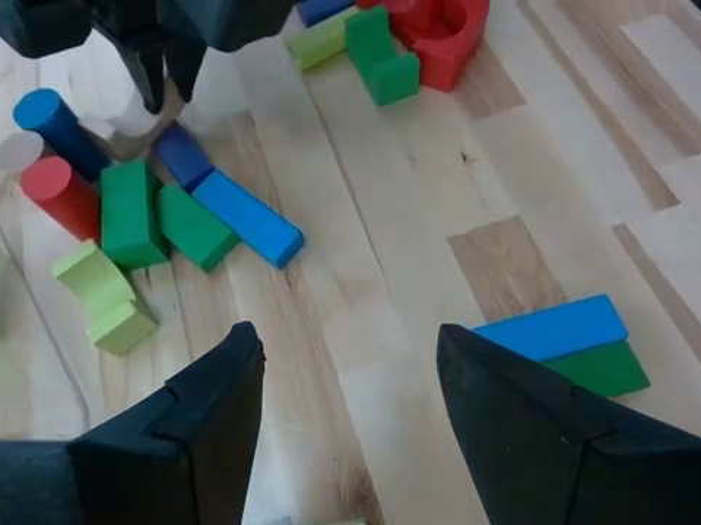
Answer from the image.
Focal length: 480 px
(1) If you tore the picture into two strips with a vertical tear separating the red cylinder at pixel (57, 188) from the light green block at pixel (313, 44), which strip would the red cylinder at pixel (57, 188) be on, the left or right strip?
a. left
b. right
Solution: a.
(2) Turn this photo 90° to the right: does the red cylinder at pixel (57, 188) end up below or above the light green block at pixel (313, 44)?
a. below
b. above
Solution: b.
(3) If you crop this photo a little at a time from the top edge, which of the red cylinder at pixel (57, 188) or the light green block at pixel (313, 44) gets cut off first?
a. the red cylinder
b. the light green block
Solution: b.
